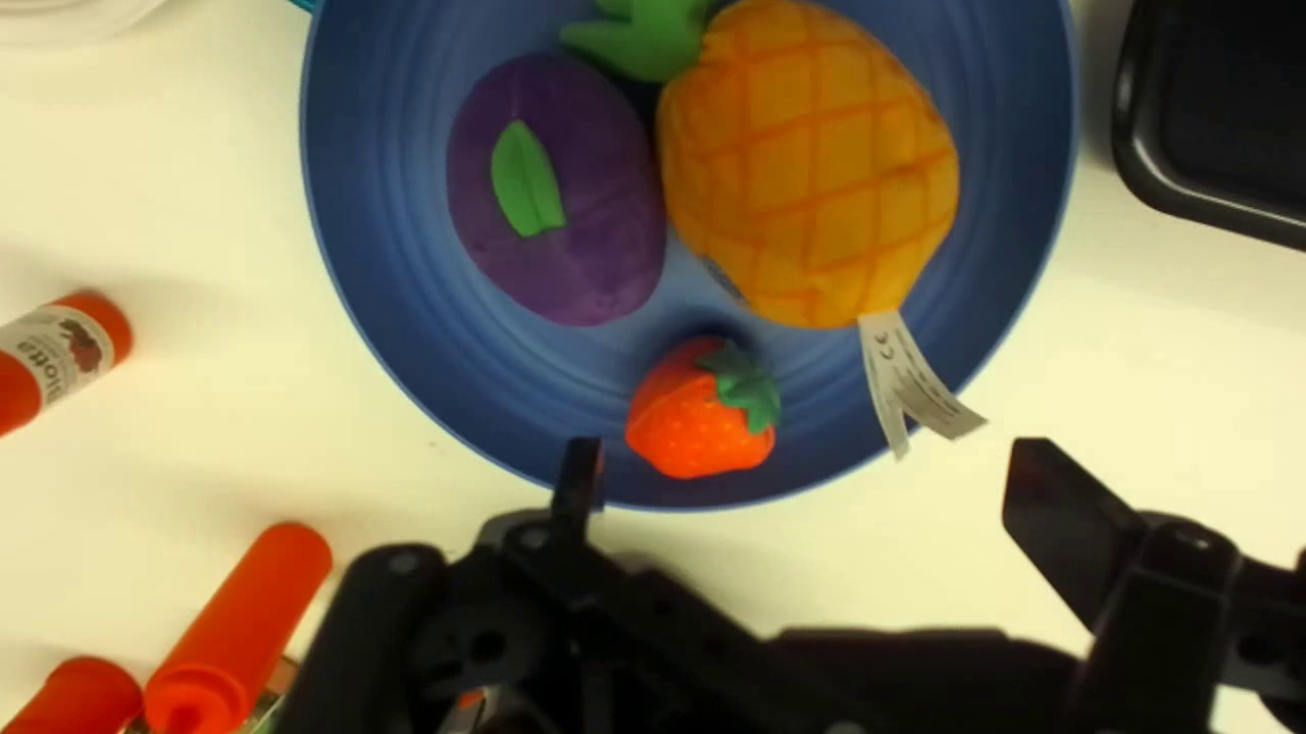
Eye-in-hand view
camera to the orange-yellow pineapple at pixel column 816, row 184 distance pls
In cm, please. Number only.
19.6
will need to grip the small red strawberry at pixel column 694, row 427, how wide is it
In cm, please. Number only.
5.2
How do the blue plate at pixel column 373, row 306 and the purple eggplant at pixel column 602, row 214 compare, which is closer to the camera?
purple eggplant
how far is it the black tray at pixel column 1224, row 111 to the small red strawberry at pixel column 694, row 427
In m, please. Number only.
0.200
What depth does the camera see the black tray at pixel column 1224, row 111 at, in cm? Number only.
24.2
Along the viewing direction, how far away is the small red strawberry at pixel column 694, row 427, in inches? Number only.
10.2
